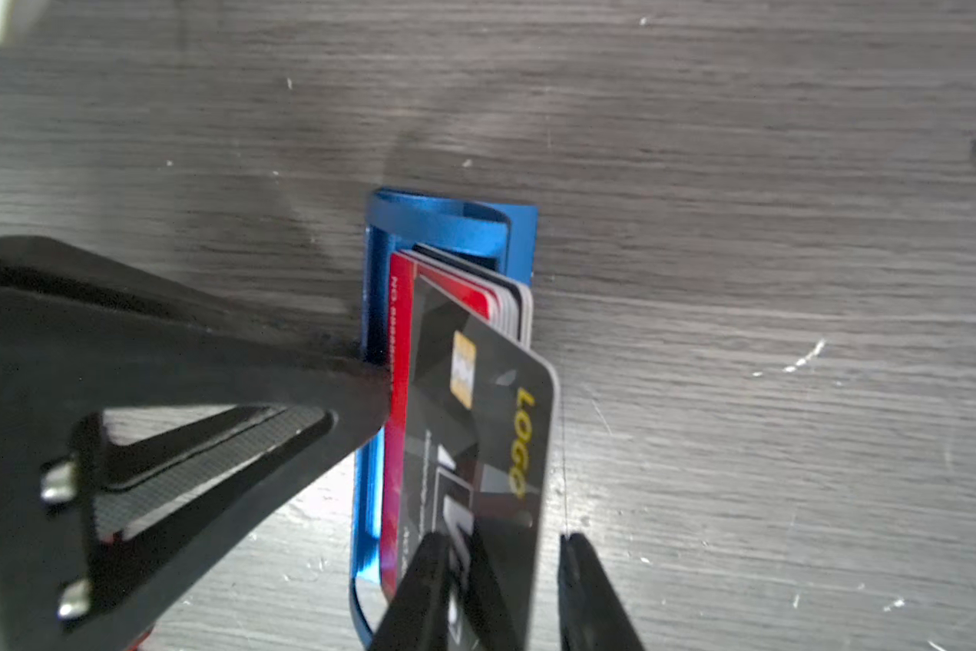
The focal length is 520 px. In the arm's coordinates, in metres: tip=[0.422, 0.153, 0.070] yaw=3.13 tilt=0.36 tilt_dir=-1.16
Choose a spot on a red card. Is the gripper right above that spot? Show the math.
Red card: at (399, 434)
Going straight down, the gripper lands at: (525, 556)
Gap right in the image ≈ -0.034 m
Gap up in the image ≈ 0.009 m
Image right, in the arm's axes = (cos(yaw), sin(yaw)) = (cos(3.13), sin(3.13)) = (-1.000, 0.012)
Image up, in the arm's axes = (-sin(yaw), cos(yaw)) = (-0.012, -1.000)
Move = gap right × image right + gap up × image up = -0.034 × (-1.000, 0.012) + 0.009 × (-0.012, -1.000) = (0.034, -0.009) m
New position = tip + move = (0.422, 0.153) + (0.034, -0.009) = (0.456, 0.144) m
Distance to move = √(0.034² + (-0.009)²) = 0.035 m
Lined up (within 0.02 m)? 0.035 ≥ 0.02, so no
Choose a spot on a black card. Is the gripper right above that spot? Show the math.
Black card: at (484, 434)
Going straight down, the gripper lands at: (525, 556)
Gap right in the image ≈ -0.007 m
Gap up in the image ≈ 0.022 m
Image right, in the arm's axes = (cos(yaw), sin(yaw)) = (cos(3.13), sin(3.13)) = (-1.000, 0.012)
Image up, in the arm's axes = (-sin(yaw), cos(yaw)) = (-0.012, -1.000)
Move = gap right × image right + gap up × image up = -0.007 × (-1.000, 0.012) + 0.022 × (-0.012, -1.000) = (0.007, -0.022) m
New position = tip + move = (0.422, 0.153) + (0.007, -0.022) = (0.429, 0.131) m
Distance to move = √(0.007² + (-0.022)²) = 0.023 m
Lined up (within 0.02 m)? 0.023 ≥ 0.02, so no
